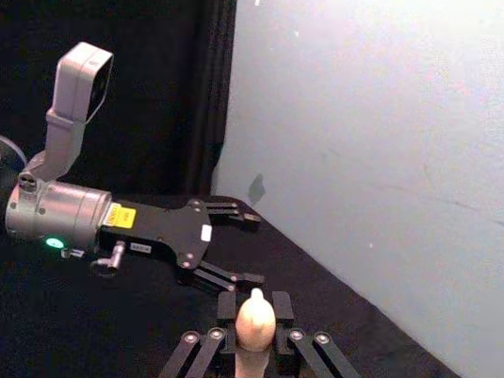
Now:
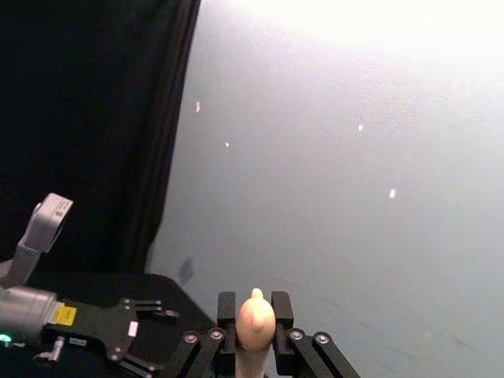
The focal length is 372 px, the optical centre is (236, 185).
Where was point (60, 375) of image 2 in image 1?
[130, 292]
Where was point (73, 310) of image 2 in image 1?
[132, 212]
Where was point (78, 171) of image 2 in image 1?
[131, 89]
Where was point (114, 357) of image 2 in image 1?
[186, 264]
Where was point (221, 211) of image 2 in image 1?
[294, 115]
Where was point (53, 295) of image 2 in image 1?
[105, 194]
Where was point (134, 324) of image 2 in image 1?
[207, 228]
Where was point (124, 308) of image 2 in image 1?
[194, 211]
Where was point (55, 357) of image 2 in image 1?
[114, 264]
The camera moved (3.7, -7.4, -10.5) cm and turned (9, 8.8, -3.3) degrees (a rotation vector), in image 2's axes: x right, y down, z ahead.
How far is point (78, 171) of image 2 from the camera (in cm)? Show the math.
Match in image 1: (131, 89)
Lens distortion: small
Corrected for the turn = (131, 89) rotated by (-9, -8.8, 3.3) degrees = (74, 138)
Parallax in y = 138 - 171 = -33 px
Pixels from centre = 138 - 185 = -47 px
Depth = (focal length * move down - pixels from centre * move ahead) / parallax = (372 * (-7.4) - (-47) * (-10.5)) / (-33) = (-2752.8 - 493.5) / (-33) = -3246.3 / (-33) = 98.4 cm
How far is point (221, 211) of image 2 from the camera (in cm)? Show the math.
Match in image 1: (294, 115)
Lens distortion: small
Corrected for the turn = (294, 115) rotated by (-9, -8.8, 3.3) degrees = (238, 177)
Parallax in y = 177 - 211 = -34 px
Pixels from centre = 177 - 185 = -8 px
Depth = (focal length * move down - pixels from centre * move ahead) / parallax = (372 * (-7.4) - (-8) * (-10.5)) / (-34) = (-2752.8 - 84) / (-34) = -2836.8 / (-34) = 83.4 cm
